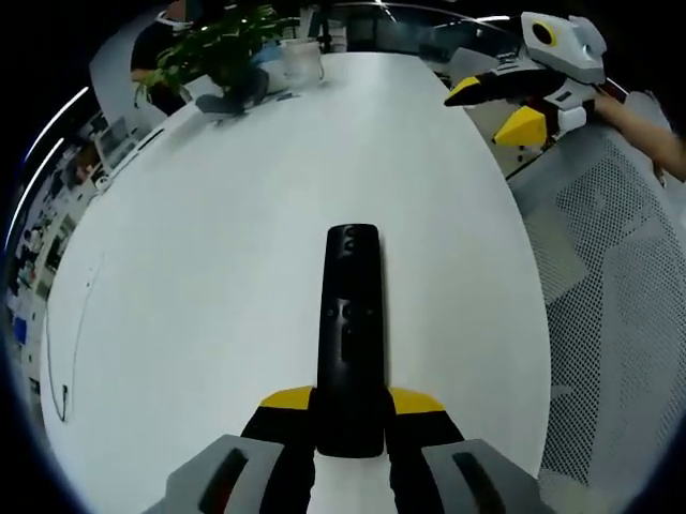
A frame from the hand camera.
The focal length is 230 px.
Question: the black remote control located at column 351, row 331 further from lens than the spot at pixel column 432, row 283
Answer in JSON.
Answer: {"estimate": false}

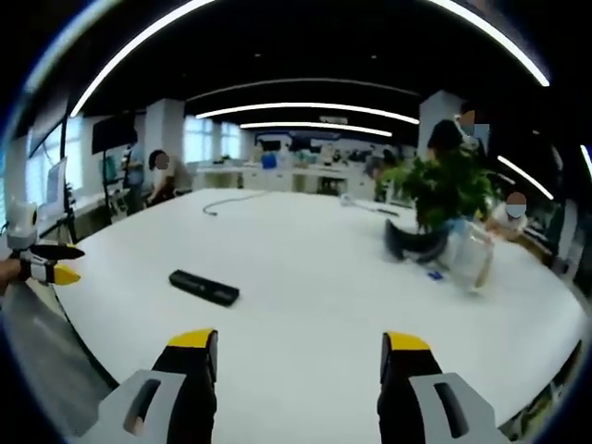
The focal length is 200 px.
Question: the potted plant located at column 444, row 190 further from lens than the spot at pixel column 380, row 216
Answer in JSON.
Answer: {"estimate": false}

